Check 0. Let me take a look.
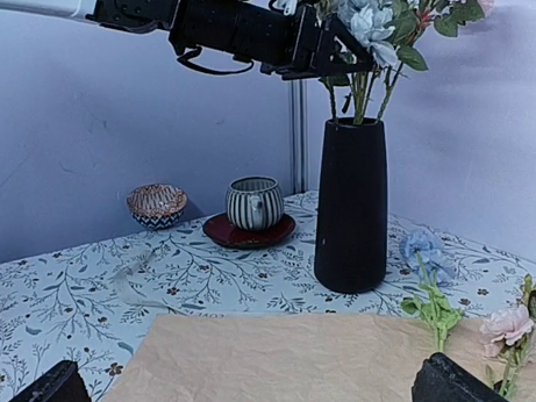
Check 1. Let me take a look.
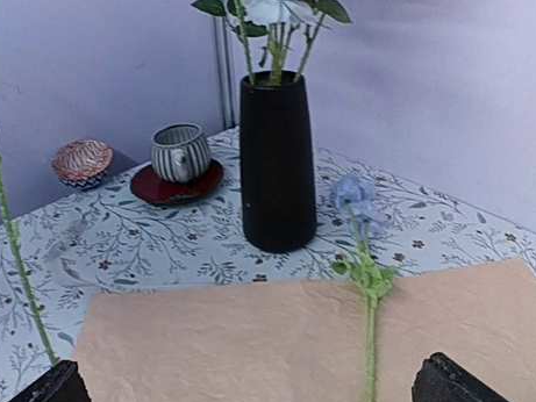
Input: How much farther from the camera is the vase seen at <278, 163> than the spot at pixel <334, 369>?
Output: 0.087 m
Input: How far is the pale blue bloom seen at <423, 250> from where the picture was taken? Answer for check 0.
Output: 0.513 m
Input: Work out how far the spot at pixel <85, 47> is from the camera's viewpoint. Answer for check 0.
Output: 0.622 m
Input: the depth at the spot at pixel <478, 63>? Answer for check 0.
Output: 0.536 m
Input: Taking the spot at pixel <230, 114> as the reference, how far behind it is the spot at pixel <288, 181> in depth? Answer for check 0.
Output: 0.132 m
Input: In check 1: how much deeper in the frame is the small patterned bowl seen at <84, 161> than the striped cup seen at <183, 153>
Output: 0.098 m
